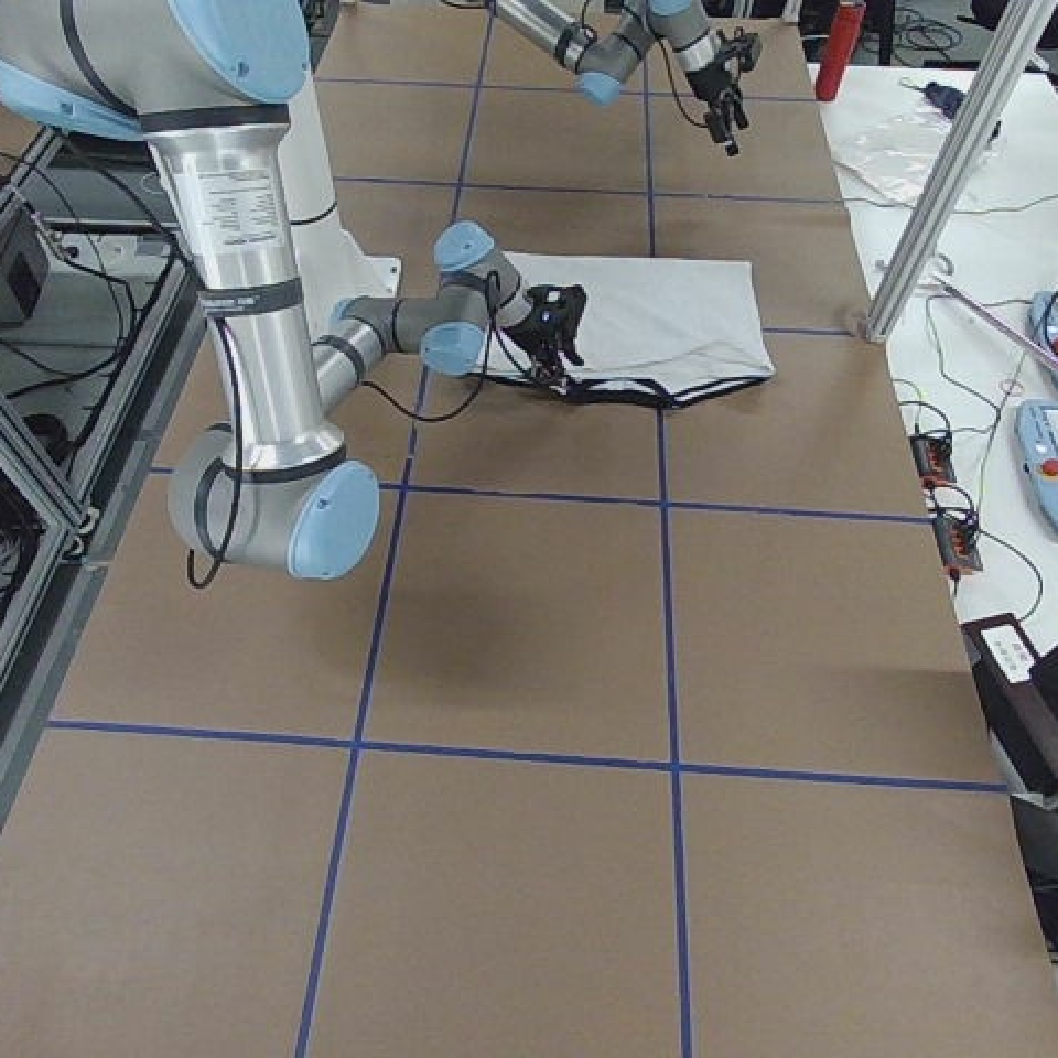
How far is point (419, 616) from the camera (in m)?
1.13
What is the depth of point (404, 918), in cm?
91.1
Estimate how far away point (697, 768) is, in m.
1.00
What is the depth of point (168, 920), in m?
0.91
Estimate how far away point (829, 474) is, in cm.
127.1
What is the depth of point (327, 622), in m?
1.12
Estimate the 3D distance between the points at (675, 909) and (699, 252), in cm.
119.1
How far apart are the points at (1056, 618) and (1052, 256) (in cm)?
93.3
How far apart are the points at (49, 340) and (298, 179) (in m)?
1.65
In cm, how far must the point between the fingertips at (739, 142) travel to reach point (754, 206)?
13.9
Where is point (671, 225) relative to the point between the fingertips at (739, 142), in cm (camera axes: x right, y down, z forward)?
-12.2, 14.2, 5.8
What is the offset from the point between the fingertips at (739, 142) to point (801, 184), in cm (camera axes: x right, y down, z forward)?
16.9, 2.5, 13.9
